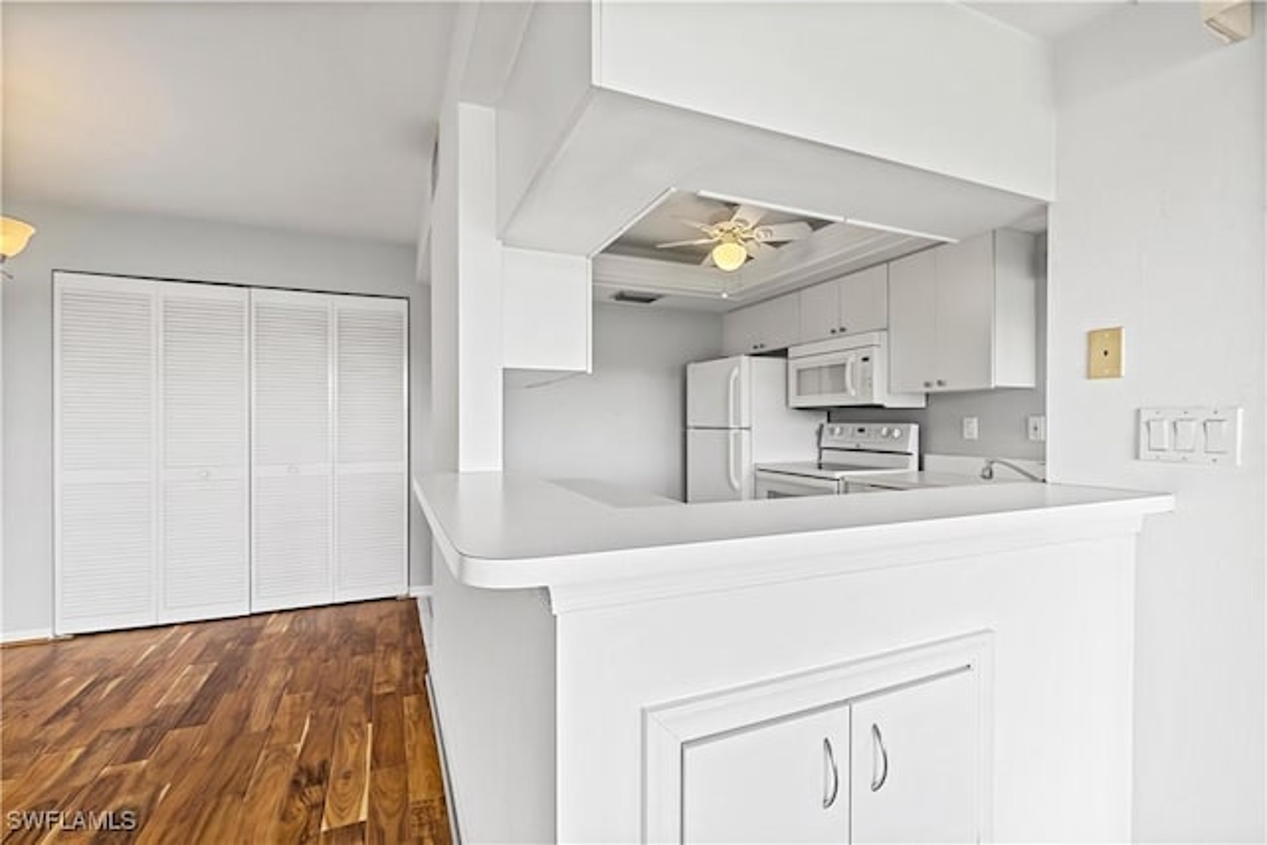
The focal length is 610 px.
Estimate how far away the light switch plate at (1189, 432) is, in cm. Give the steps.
Edge pixels: (1136, 436), (1242, 436)
True size ≈ 24.8 cm
Size in pixels = 1242 − 1136 = 106 px
Distance = focal length × true size ÷ size in pixels = 610 × 24.8 ÷ 106 = 142.7 cm
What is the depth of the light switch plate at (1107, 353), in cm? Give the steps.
Edge pixels: (1104, 328), (1104, 379)
True size ≈ 13.6 cm
Size in pixels = 379 − 328 = 51 px
Distance = focal length × true size ÷ size in pixels = 610 × 13.6 ÷ 51 = 162.7 cm
